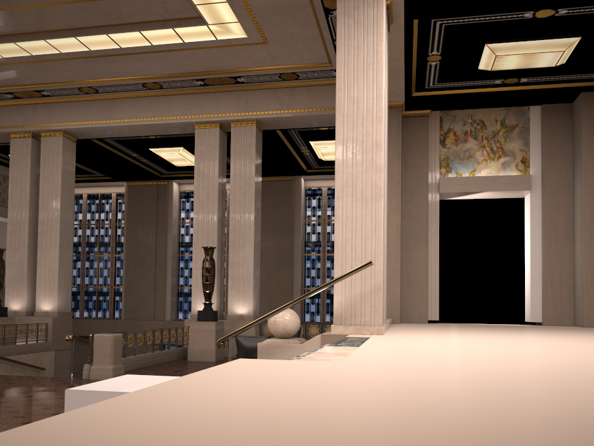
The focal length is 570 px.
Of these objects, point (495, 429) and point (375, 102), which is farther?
point (375, 102)

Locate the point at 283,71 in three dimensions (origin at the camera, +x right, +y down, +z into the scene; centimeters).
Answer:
(-34, -377, 1471)

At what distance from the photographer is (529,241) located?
1398 cm

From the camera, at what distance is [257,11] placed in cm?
1203

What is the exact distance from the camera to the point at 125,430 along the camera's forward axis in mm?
1726

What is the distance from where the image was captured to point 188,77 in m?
15.2

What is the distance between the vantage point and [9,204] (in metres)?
16.8

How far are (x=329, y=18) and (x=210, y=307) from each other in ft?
23.0

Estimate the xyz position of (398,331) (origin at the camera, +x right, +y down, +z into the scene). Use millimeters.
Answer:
(1685, 1788, 9282)

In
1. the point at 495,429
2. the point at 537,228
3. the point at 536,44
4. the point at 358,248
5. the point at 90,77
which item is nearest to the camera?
the point at 495,429

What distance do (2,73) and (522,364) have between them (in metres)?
15.4

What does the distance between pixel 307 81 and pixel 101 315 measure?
46.3 ft

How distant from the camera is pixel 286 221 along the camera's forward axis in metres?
22.0

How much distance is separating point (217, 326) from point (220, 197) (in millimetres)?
3891

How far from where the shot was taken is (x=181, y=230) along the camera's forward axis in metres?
23.5

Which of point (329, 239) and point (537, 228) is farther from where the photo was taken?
point (329, 239)

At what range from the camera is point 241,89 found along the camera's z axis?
15689 millimetres

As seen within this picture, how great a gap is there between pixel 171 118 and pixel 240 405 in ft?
47.8

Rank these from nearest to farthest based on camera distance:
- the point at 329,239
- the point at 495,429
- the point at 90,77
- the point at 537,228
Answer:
the point at 495,429
the point at 537,228
the point at 90,77
the point at 329,239

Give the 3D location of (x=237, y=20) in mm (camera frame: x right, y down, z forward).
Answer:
(-1261, -4204, 12402)

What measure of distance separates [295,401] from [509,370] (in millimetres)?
1939

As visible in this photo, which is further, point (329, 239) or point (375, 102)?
point (329, 239)

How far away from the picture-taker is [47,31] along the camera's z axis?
43.4 feet
